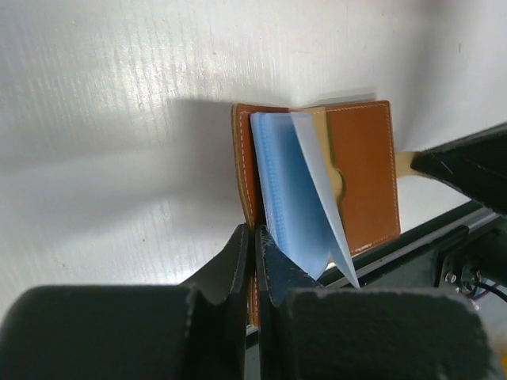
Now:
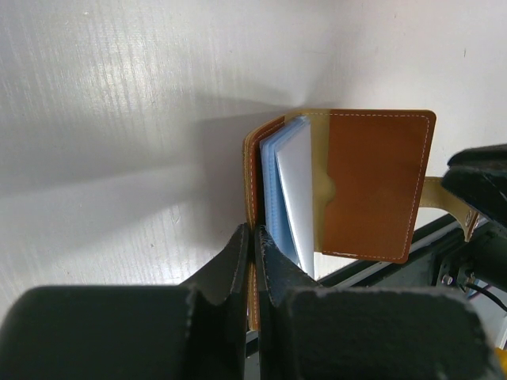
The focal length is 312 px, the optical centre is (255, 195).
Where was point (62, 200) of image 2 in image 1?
[56, 196]
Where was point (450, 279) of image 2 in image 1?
[453, 277]
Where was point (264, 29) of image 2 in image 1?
[247, 30]
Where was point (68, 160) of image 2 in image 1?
[60, 158]
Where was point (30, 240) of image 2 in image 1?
[26, 233]
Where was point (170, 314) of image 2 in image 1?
on the gripper
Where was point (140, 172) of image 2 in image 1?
[130, 169]
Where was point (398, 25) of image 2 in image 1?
[385, 23]
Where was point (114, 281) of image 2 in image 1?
[108, 274]
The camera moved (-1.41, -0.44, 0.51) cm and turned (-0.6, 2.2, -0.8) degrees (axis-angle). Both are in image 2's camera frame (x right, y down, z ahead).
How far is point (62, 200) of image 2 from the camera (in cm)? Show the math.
In image 1: (56, 196)
Lens distortion: small
Without the rotation = (56, 196) rotated by (0.6, -2.2, 0.8) degrees = (39, 190)
Shift in x = 39 - 62 = -23 px
Pixels from centre = 39 - 255 = -216 px
Depth = (focal length * move right - pixels from centre * move ahead) / shift = (312 * (-1.41) - (-216) * 0.51) / (-23) = (-439.92 - (-110.16)) / (-23) = -329.76 / (-23) = 14.3 cm
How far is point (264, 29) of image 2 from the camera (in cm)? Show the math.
In image 1: (247, 30)
Lens distortion: small
Without the rotation = (247, 30) rotated by (0.6, -2.2, 0.8) degrees = (237, 25)
Shift in x = 237 - 264 = -27 px
Pixels from centre = 237 - 255 = -18 px
Depth = (focal length * move right - pixels from centre * move ahead) / shift = (312 * (-1.41) - (-18) * 0.51) / (-27) = (-439.92 - (-9.18)) / (-27) = -430.74 / (-27) = 16.0 cm
